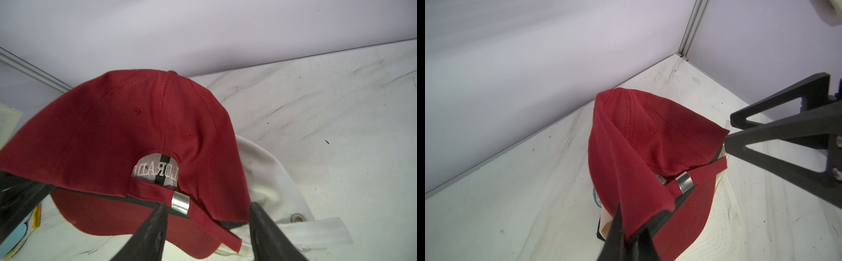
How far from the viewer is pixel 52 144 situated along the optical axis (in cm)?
11.7

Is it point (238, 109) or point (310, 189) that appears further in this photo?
point (238, 109)

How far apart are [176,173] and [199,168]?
0.105 feet

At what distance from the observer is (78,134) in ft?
0.424

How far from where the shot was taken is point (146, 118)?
15.8cm

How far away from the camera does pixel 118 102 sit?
5.68 inches

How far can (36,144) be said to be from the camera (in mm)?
112

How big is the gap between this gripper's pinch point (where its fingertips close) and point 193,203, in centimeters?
6.3

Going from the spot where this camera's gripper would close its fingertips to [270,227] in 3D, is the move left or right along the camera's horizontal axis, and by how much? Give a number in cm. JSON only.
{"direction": "right", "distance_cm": 3.1}

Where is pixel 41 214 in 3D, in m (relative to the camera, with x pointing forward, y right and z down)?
(0.452, -0.511, 0.252)

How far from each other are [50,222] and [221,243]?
0.569 m

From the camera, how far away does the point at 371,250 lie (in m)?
0.194

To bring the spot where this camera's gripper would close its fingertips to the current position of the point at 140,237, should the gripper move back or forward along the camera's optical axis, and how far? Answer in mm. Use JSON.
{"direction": "back", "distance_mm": 29}

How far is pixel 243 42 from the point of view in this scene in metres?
0.327

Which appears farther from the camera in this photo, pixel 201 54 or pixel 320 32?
pixel 201 54

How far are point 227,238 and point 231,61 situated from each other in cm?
35.9

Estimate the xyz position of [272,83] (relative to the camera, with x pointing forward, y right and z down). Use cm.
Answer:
(32.8, 15.0, -9.3)

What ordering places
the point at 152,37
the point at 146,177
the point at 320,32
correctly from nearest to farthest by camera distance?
the point at 146,177 → the point at 320,32 → the point at 152,37

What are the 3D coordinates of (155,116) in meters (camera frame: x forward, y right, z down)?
(0.157, -0.054, -0.011)

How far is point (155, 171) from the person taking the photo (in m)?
0.172

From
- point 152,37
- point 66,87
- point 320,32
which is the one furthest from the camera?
point 66,87

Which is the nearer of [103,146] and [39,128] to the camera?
[39,128]

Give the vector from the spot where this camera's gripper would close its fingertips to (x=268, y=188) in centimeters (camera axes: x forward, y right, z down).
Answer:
(5.2, 6.2, 0.7)

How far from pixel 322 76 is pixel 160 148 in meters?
0.335

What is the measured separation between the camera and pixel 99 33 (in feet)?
1.198

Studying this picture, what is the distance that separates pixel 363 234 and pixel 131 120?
0.333m

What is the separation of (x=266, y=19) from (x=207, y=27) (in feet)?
0.382
